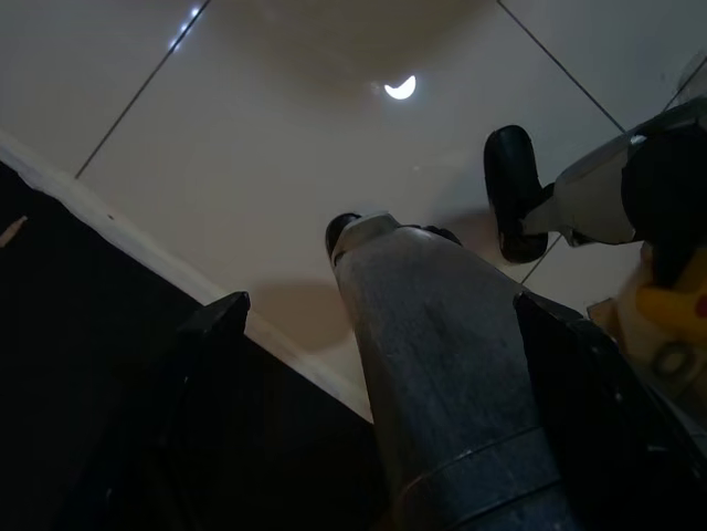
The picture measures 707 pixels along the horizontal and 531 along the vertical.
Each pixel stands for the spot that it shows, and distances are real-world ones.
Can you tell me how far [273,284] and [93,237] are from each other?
0.242m

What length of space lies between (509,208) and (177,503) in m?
0.581

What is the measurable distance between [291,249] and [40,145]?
343 millimetres

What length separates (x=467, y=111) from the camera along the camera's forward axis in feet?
2.049

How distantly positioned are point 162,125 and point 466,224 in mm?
437

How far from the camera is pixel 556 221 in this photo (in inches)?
17.65

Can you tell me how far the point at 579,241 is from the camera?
1.459 feet

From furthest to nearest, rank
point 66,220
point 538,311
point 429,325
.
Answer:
point 66,220
point 429,325
point 538,311

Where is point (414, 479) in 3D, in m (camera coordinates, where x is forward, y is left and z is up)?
(0.106, -0.013, -0.051)

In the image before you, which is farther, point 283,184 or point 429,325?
point 283,184

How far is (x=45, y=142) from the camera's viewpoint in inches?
22.46

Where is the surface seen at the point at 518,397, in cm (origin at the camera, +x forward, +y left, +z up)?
(10.7, -3.8, -3.2)

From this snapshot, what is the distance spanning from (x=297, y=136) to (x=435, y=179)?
0.201m

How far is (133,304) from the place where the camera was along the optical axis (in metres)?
0.606

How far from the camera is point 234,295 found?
0.110m

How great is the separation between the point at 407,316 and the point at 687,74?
73.6 cm

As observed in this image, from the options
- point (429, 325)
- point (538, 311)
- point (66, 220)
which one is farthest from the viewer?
point (66, 220)

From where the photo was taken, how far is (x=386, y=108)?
61.0cm

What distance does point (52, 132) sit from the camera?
57.0cm

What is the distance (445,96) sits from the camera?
0.617 meters

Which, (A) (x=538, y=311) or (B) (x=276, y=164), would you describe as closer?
(A) (x=538, y=311)

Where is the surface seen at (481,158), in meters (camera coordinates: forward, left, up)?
(0.641, -0.175, 0.149)
